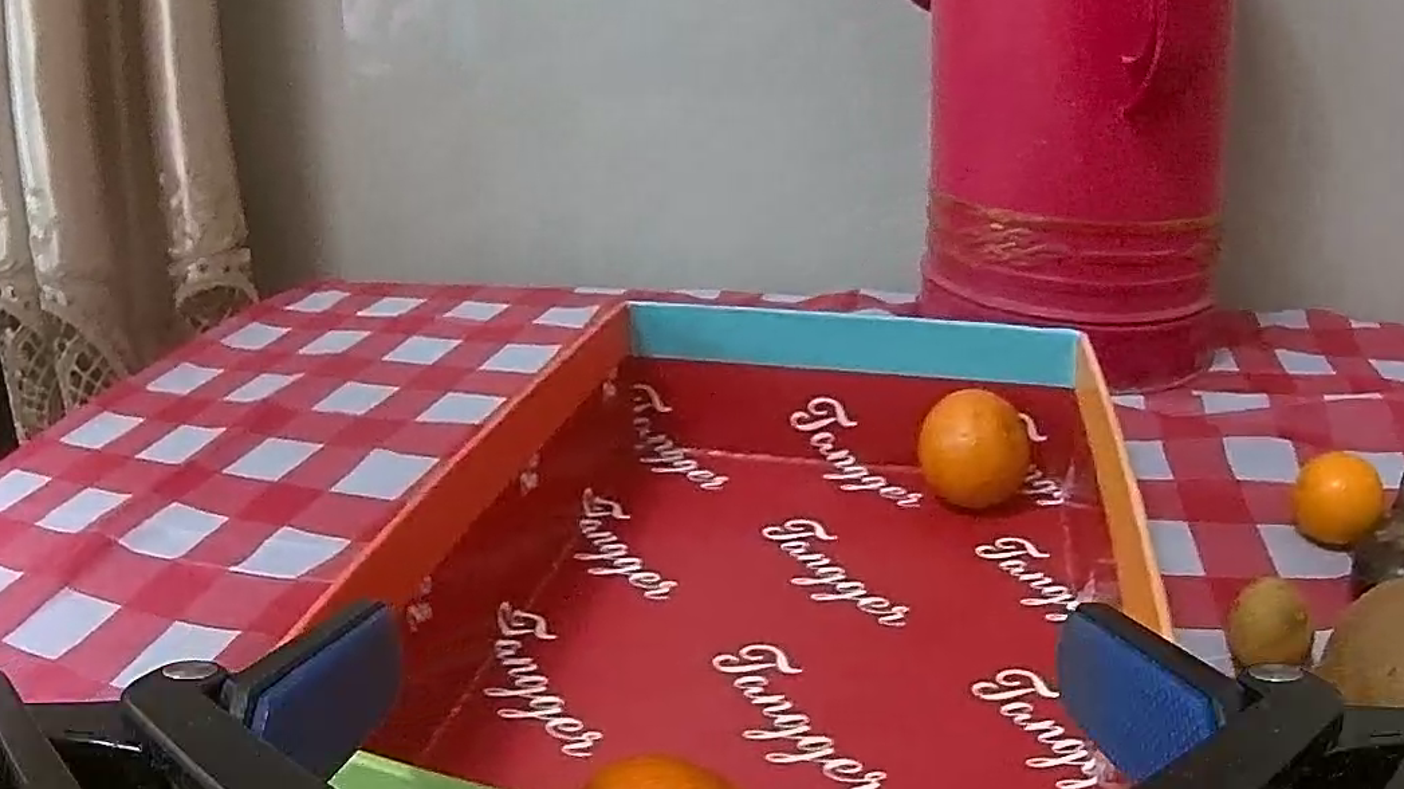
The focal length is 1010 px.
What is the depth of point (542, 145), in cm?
61.3
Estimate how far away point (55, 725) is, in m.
0.080
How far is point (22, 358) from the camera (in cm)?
55.9
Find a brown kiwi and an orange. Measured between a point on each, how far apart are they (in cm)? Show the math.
Brown kiwi: pixel (1399, 650), depth ≈ 19.1 cm
Orange: pixel (974, 444), depth ≈ 32.1 cm
Difference in the image plane ≈ 8.8 cm
Depth difference = 32.1 − 19.1 = 13.0 cm
Total distance = √(difference in the image plane² + depth difference²) = √(8.8² + 13.0²) = 15.7 cm
